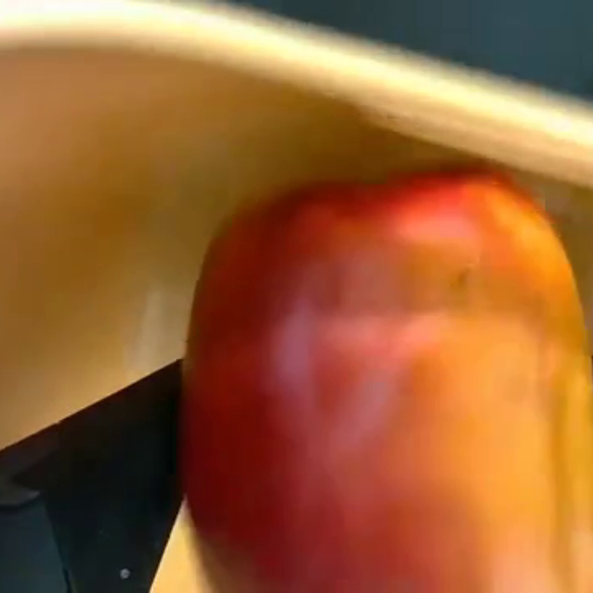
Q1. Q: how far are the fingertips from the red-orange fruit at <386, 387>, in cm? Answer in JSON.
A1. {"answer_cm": 4.1}

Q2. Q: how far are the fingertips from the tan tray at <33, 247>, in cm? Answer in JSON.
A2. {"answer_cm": 8.8}

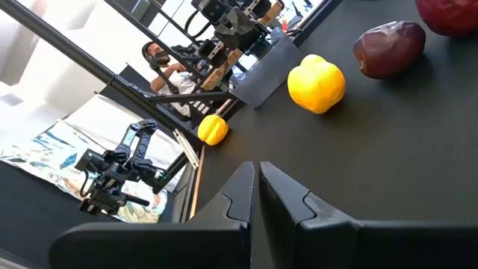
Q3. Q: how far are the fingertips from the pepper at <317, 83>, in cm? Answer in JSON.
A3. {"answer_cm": 26.5}

